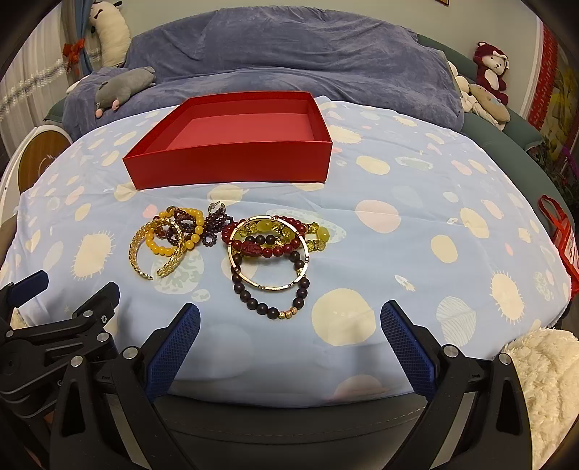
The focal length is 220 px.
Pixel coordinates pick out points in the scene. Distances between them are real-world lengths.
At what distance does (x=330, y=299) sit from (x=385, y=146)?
0.284 metres

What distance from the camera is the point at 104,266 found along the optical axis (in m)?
0.162

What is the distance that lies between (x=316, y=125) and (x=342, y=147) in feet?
0.163

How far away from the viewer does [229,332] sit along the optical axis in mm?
140

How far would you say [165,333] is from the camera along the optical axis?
8.0cm

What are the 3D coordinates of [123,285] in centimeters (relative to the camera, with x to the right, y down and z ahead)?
(-14.6, 3.7, 15.3)

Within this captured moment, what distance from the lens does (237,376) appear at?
0.121 metres

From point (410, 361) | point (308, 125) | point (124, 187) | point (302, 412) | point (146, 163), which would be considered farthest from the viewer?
point (308, 125)

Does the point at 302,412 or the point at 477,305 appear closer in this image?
the point at 302,412

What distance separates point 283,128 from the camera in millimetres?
334

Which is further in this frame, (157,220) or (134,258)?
(157,220)

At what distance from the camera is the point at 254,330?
0.464ft

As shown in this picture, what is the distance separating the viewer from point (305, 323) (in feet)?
0.480

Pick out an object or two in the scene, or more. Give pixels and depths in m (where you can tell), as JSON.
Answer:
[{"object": "open gold cuff", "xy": [135, 247], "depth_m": 0.174}, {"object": "rumpled blue blanket", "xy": [290, 54], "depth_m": 0.932}, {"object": "yellow bead bracelet", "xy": [174, 246]}, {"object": "open red box", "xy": [232, 163], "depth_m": 0.217}, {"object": "grey plush toy", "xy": [123, 89]}, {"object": "red bead bracelet", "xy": [253, 250]}]

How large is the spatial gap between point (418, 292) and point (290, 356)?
11.4 centimetres

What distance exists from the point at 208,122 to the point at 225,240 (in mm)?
301

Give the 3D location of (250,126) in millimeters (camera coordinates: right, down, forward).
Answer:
(-68, -196, 337)

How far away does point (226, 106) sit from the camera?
364 mm
